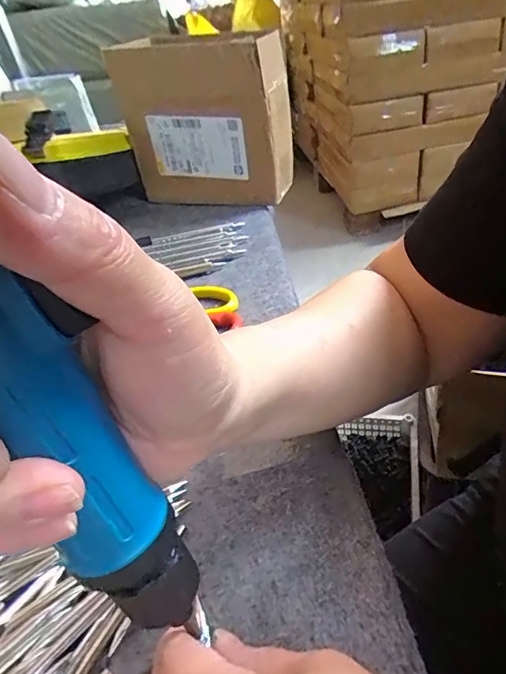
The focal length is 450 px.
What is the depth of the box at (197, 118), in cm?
57.5
